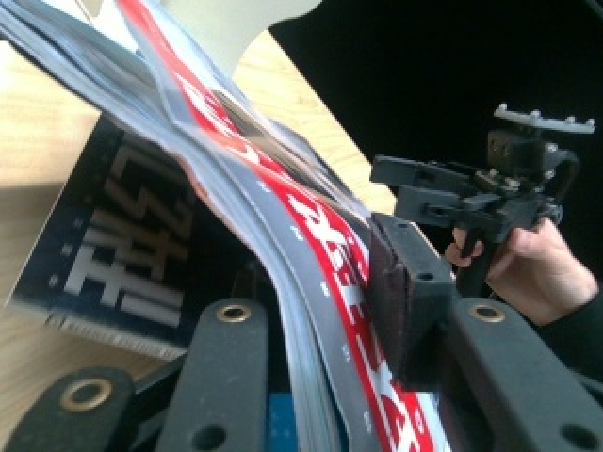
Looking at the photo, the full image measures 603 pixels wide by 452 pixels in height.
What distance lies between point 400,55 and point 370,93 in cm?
13.7

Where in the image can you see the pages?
[308,226]

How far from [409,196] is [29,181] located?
0.22 m

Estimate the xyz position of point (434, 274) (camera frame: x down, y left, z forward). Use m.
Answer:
(0.009, -0.025, 0.077)

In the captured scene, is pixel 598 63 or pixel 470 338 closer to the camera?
pixel 470 338

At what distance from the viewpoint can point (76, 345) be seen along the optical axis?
6.80 inches

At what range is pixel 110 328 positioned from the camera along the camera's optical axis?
0.13 m

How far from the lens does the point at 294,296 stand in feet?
0.27

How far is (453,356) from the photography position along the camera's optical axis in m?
0.07

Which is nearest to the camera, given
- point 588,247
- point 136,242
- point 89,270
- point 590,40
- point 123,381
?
point 123,381

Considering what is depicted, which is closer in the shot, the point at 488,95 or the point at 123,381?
the point at 123,381

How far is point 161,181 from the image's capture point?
0.19m

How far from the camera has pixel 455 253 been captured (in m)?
0.33

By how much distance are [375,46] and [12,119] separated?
47.30 inches

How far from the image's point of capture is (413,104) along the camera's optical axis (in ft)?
4.02

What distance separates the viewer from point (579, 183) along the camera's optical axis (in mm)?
1074

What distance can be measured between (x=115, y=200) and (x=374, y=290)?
0.12m

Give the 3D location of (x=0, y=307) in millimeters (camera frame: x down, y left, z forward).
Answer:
(33, 121, 161)
